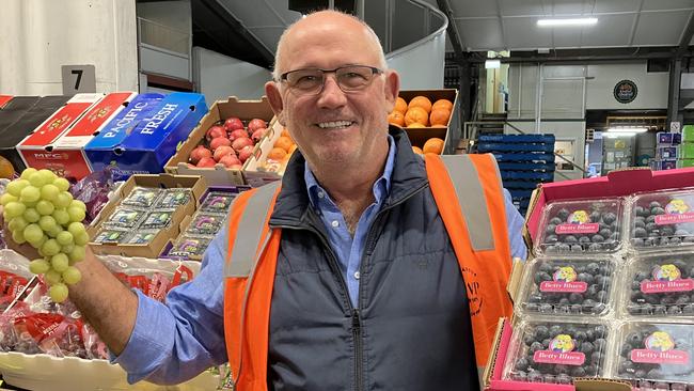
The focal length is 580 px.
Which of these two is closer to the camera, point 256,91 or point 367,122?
point 367,122

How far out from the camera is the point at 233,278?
140 cm

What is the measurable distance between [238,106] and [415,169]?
2.02 metres

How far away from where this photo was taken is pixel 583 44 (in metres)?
13.5

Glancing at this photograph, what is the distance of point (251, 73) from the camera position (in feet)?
43.3

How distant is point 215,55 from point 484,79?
7105 millimetres

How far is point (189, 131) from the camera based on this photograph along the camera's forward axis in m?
3.19

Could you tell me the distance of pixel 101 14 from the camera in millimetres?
3945

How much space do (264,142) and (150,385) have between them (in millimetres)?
1326

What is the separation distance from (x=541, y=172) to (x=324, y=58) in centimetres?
975

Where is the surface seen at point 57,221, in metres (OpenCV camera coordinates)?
(-0.50, 0.05, 1.01)

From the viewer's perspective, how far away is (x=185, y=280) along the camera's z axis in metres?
2.21

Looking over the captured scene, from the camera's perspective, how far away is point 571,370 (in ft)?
3.37

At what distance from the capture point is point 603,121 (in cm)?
1596

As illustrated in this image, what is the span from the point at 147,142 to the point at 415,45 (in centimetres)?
470

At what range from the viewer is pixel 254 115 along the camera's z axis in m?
3.30

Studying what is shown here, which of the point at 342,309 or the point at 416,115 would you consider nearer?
the point at 342,309

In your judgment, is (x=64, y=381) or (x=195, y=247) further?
(x=195, y=247)

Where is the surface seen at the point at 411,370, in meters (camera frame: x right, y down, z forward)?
(0.14, 0.39, 1.29)

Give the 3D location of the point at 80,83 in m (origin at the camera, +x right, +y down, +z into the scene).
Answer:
(-1.76, -0.74, 3.87)

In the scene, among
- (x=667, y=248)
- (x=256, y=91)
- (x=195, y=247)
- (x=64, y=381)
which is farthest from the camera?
(x=256, y=91)

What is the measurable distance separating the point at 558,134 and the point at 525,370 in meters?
15.3

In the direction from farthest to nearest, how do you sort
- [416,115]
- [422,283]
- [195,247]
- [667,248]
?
[416,115]
[195,247]
[422,283]
[667,248]
